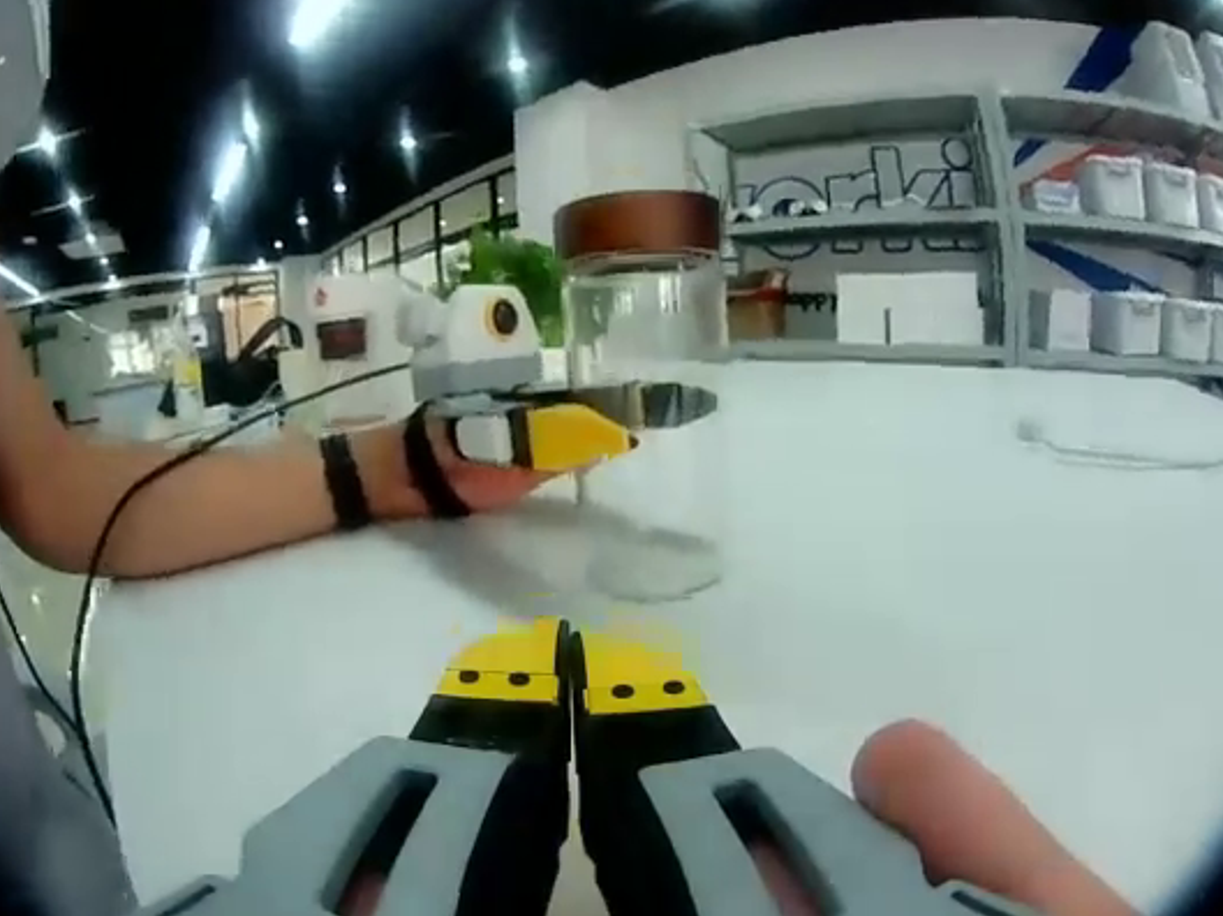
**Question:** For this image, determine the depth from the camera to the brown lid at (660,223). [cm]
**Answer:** 18.4 centimeters

